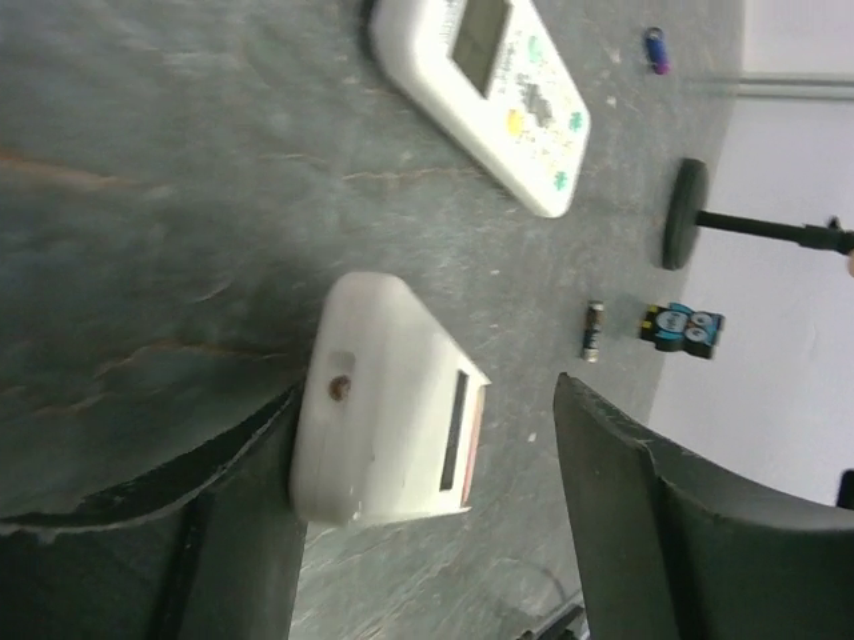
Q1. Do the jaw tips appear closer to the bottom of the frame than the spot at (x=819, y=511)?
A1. no

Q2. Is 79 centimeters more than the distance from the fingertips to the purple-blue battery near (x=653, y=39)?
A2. yes

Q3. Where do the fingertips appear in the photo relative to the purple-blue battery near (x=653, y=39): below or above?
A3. below

